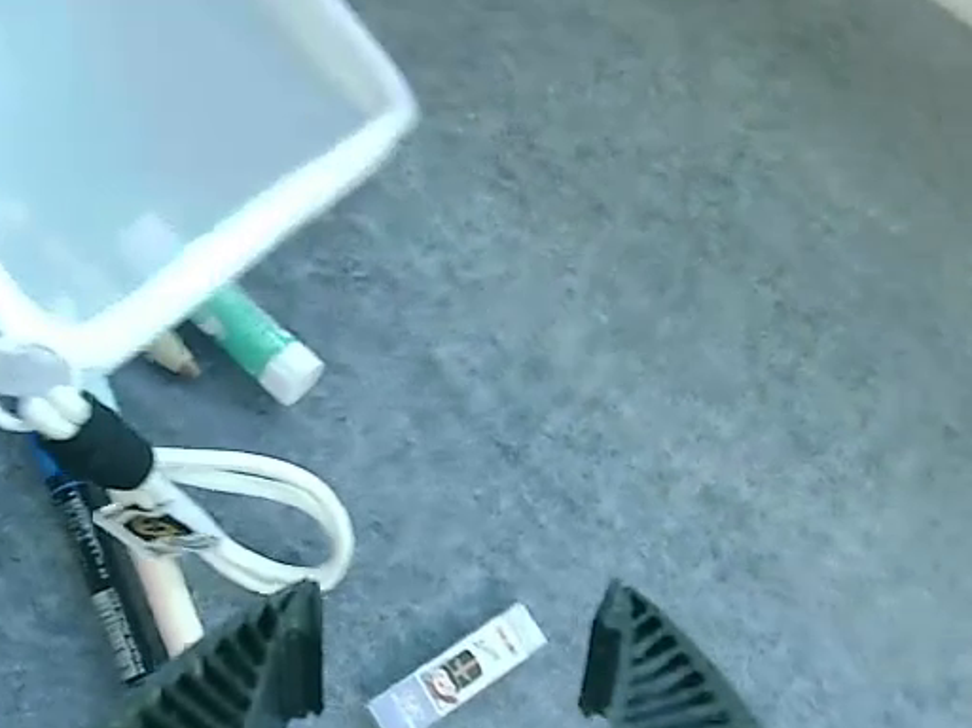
I need the width of the small eraser located at <510, 636>. Roughly is fine.
=> 16 mm
Give me the range from the camera to the small eraser located at <510, 636>. Roughly is fine.
=> 270 mm
What size is the small eraser located at <510, 636> along its longest edge? Roughly is fine.
=> 58 mm
